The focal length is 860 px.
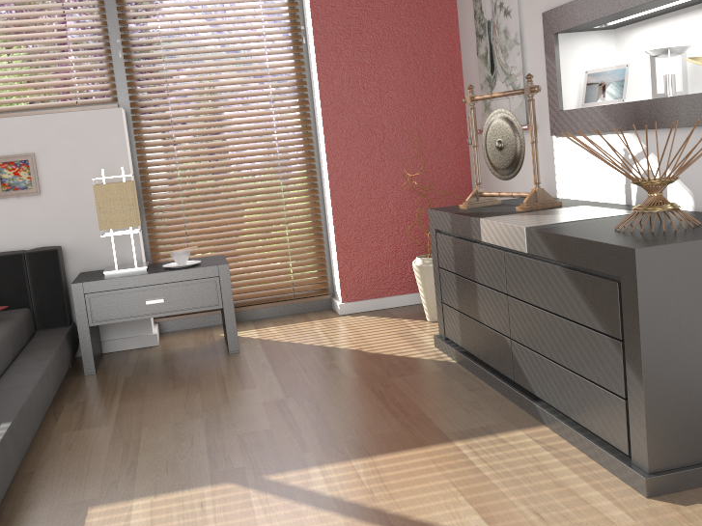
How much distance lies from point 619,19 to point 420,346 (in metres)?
1.58

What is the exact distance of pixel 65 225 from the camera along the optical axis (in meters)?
4.23

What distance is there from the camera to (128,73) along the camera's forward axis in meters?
4.49

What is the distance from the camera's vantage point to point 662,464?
2.07 meters

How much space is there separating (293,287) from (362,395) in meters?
1.72

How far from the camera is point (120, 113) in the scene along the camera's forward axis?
422 cm

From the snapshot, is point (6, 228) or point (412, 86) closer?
point (6, 228)

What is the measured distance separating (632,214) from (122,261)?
9.03 ft

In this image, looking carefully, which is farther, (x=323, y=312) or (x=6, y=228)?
(x=323, y=312)

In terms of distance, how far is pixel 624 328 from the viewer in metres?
2.09

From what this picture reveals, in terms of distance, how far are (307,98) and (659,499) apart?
3.19 m

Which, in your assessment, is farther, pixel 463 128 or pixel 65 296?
pixel 463 128

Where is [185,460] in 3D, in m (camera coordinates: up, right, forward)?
(-0.61, -0.51, 2.66)

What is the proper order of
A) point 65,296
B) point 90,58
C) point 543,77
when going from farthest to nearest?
point 90,58 > point 65,296 > point 543,77

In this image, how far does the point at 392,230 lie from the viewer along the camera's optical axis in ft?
15.3

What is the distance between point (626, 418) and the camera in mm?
2146

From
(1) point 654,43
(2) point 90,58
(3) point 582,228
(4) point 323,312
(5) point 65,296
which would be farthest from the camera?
(4) point 323,312

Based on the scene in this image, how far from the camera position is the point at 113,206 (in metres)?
3.97

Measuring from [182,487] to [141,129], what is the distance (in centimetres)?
255

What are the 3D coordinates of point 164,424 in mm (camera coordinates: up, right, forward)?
(-572, -660, 3054)

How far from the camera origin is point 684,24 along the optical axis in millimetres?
3035

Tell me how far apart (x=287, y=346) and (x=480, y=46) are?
1.78 m

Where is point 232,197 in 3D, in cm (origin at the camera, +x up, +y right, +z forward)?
(35, -64, 463)
